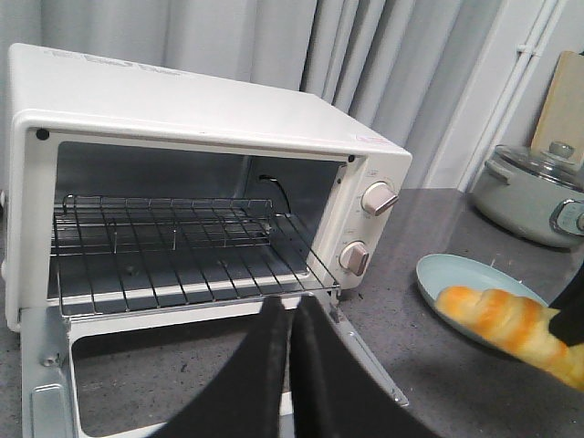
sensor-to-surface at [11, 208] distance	31 cm
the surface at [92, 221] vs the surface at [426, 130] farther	the surface at [426, 130]
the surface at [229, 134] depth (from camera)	36 cm
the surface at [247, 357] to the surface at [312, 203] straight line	46 cm
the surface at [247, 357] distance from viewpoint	8 cm
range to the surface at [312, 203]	54 cm
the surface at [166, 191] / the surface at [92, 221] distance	10 cm
